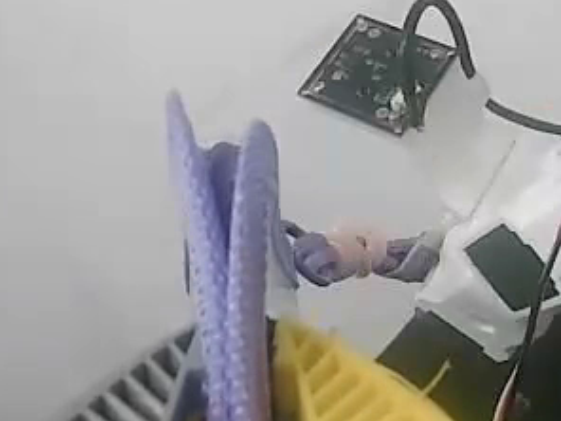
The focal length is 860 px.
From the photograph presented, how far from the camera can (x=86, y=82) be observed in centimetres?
109.2

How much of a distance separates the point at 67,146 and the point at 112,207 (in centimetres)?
9.9

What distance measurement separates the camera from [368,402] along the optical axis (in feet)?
0.344

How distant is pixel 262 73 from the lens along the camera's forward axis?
1.003 m

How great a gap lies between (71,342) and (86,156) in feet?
1.008

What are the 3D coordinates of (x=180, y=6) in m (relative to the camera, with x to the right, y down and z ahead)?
(-0.116, -0.238, 1.005)

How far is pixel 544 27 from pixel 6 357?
0.934 metres

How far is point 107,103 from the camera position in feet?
3.589

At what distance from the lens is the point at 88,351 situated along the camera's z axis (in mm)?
1282

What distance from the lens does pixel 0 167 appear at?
1191mm

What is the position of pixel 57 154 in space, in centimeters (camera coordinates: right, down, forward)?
(-29.4, -7.4, 115.2)

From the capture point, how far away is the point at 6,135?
1166mm

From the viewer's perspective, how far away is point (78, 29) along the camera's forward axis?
3.493 ft

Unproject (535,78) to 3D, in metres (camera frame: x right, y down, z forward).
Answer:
(0.269, -0.139, 0.893)

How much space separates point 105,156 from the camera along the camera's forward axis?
1.128 meters
